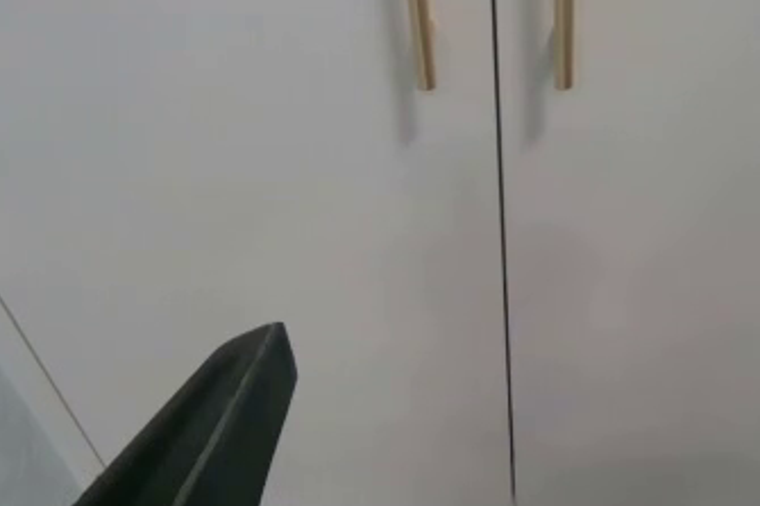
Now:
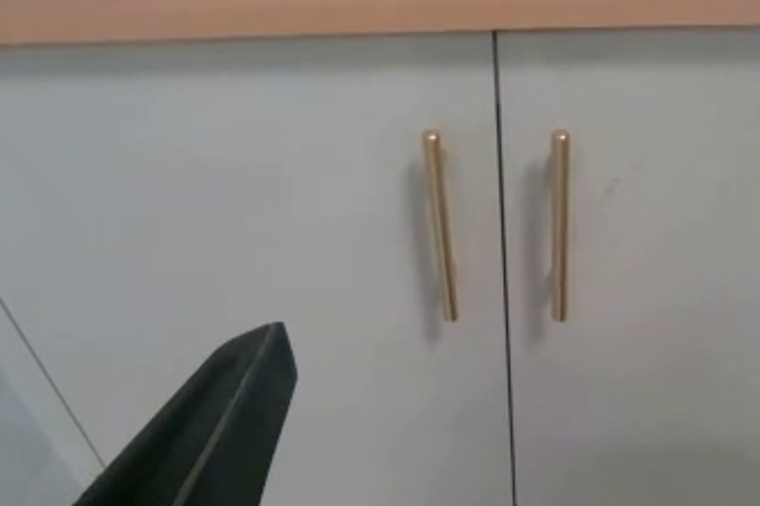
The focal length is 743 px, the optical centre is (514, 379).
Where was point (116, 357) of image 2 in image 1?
[16, 160]
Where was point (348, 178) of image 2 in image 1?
out of view
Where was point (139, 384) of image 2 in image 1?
[48, 202]
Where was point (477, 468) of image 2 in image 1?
[464, 326]
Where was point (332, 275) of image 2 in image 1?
[277, 30]
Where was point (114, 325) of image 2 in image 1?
[8, 111]
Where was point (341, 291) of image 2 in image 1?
[289, 55]
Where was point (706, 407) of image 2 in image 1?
[742, 235]
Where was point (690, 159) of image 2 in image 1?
out of view
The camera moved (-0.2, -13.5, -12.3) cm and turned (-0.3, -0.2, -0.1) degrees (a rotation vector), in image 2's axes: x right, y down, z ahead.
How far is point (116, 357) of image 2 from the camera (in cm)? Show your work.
Match in image 1: (16, 160)
Lens distortion: too large to triangulate
Depth ≈ 62.9 cm
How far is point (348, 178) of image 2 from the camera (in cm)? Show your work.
Match in image 1: out of view, so can't triangulate
Depth ≈ 51.1 cm
